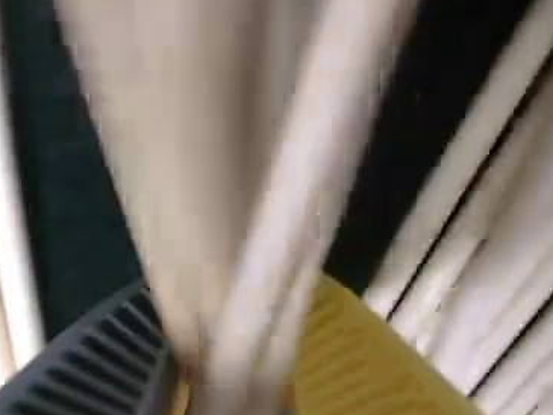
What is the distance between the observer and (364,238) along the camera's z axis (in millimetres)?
115

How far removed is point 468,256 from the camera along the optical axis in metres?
0.118

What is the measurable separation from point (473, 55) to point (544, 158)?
22 millimetres

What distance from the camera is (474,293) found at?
12.2 cm

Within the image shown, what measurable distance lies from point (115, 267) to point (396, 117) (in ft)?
0.167

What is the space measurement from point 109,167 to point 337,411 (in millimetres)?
47

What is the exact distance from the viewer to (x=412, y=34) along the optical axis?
9.4 centimetres

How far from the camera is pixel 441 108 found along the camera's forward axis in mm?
101

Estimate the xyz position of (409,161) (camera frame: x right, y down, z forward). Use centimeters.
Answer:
(2.0, -0.7, 10.6)

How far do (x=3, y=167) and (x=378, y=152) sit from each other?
5.6 centimetres

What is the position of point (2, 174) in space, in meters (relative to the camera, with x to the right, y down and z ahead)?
(-0.041, -0.005, 0.101)

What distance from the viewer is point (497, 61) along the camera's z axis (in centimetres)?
9.8

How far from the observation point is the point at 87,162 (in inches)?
4.00

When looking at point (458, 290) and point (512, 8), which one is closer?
point (512, 8)

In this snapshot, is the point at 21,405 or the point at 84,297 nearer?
the point at 21,405

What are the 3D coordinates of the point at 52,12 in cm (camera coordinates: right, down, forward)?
(-2.9, -2.5, 8.8)

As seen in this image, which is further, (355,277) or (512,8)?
(355,277)

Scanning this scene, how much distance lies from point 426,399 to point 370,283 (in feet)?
0.102

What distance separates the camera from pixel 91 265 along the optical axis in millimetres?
113

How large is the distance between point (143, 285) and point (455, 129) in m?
0.056

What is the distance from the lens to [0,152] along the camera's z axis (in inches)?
3.90
